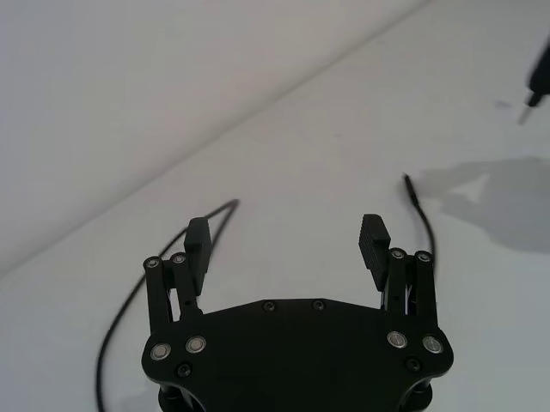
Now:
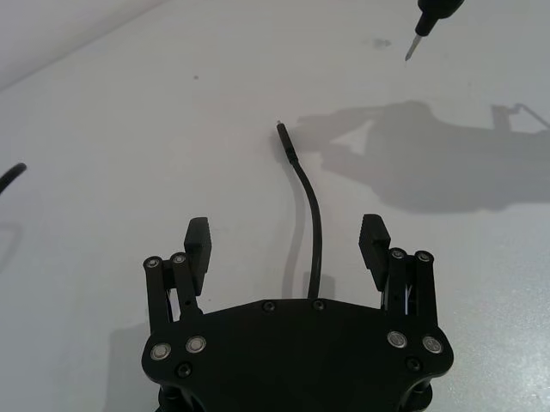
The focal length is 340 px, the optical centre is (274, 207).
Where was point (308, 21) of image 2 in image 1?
[432, 86]
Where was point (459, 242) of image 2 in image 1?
out of view
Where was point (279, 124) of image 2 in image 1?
[404, 175]
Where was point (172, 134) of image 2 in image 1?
[317, 182]
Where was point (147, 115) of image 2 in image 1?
[298, 167]
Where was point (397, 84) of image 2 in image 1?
[515, 141]
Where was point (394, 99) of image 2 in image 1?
[512, 155]
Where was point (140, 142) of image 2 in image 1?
[294, 188]
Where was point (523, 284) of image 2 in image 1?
out of view
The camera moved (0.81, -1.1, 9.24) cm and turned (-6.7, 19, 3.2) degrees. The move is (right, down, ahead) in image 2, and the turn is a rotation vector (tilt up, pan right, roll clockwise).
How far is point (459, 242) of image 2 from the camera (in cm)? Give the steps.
In image 1: out of view, so can't triangulate
Estimated depth: about 21.1 cm
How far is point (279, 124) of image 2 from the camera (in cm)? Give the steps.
In image 1: (404, 175)
Lens distortion: small
Corrected for the turn = (404, 175) rotated by (6.7, -19, -3.2) degrees = (284, 134)
Shift in y = 134 - 124 = 10 px
Pixels from centre = 134 - 207 = -73 px
Depth = (focal length * move down - pixels from centre * move ahead) / shift = (340 * (-1.1) - (-73) * 9.24) / 10 = (-374 - (-674.52)) / 10 = 300.52 / 10 = 30.1 cm
